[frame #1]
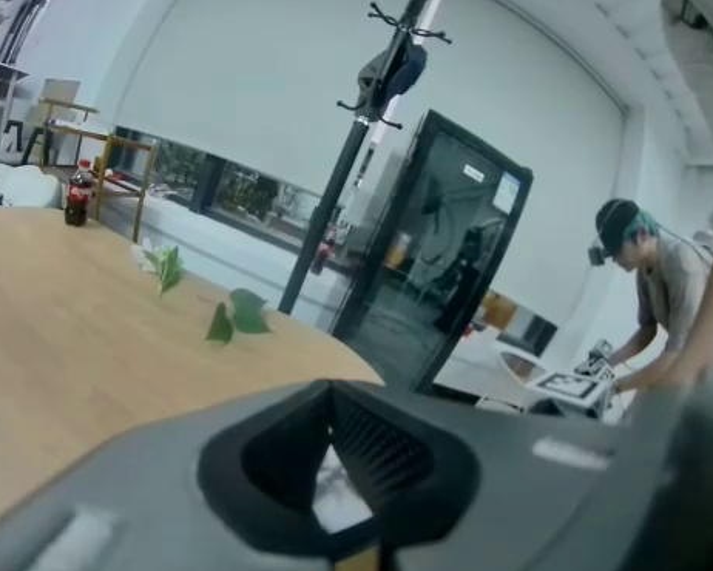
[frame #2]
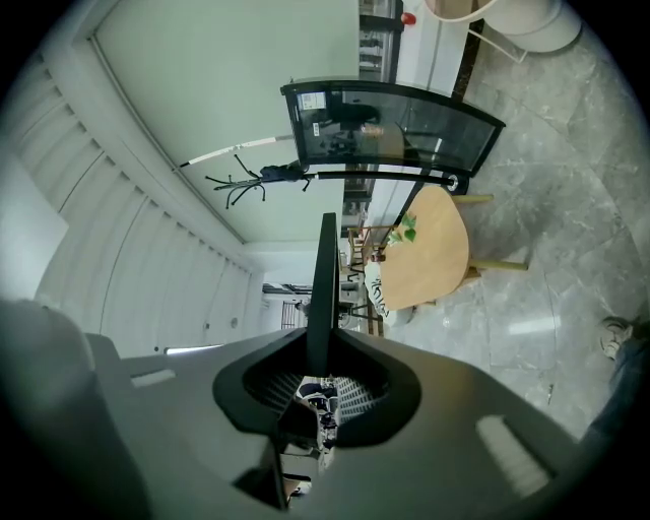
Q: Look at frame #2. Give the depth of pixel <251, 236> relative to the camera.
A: approx. 252.4cm
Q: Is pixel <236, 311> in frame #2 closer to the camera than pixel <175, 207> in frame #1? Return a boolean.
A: false
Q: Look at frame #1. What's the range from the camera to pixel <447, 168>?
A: approx. 56.8cm
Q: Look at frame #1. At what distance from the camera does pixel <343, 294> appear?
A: approx. 105.1cm
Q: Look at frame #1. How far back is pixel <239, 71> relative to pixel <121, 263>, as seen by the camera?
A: approx. 54.0cm
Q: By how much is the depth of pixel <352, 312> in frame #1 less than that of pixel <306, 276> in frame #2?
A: 324.4cm
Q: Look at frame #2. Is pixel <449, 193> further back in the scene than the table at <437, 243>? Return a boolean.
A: false
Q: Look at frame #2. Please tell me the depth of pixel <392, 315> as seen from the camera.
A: approx. 154.7cm
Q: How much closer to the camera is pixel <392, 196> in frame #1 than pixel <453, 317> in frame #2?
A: 30.5cm
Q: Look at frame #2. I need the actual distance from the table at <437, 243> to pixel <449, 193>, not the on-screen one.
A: approx. 20.6cm
